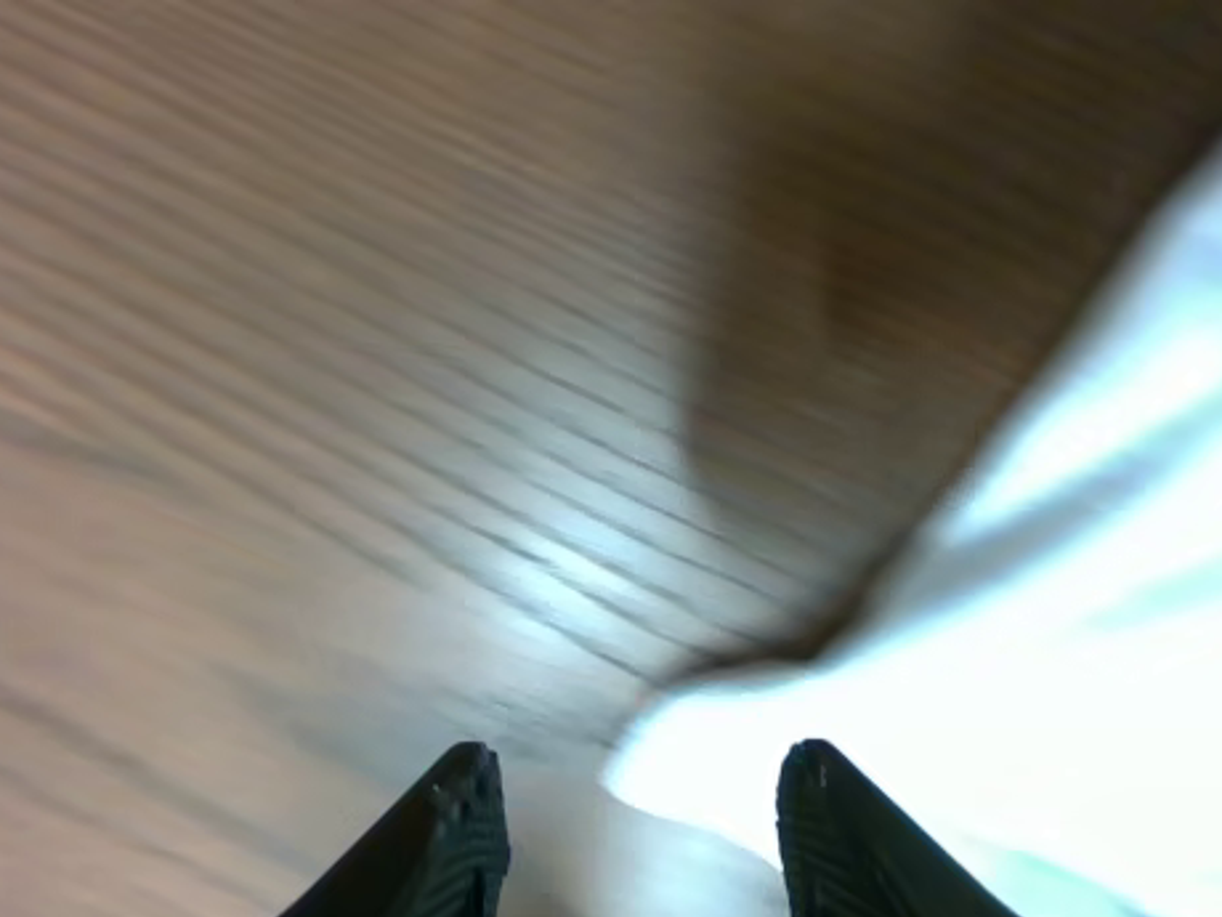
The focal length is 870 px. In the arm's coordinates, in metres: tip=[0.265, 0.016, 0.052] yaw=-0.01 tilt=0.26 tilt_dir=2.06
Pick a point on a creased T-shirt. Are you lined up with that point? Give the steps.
Creased T-shirt: at (1151, 689)
Going straight down, the gripper lands at: (681, 585)
Offset right in the picture ≈ 0.083 m
Offset up in the picture ≈ -0.015 m
Picture right, in the arm's axes = (cos(yaw), sin(yaw)) = (cos(-0.01), sin(-0.01)) = (1.000, -0.010)
Picture up, in the arm's axes = (-sin(yaw), cos(yaw)) = (0.010, 1.000)
Move = offset right · picture right + offset up · picture up = 0.083 · (1.000, -0.010) + (-0.015) · (0.010, 1.000) = (0.083, -0.016) m
Target = tip + move = (0.265, 0.016) + (0.083, -0.016) = (0.348, 0.000) m
Distance to move = √(0.083² + (-0.016)²) = 0.085 m
Lined up (within 0.02 m)? 0.085 ≥ 0.02, so no
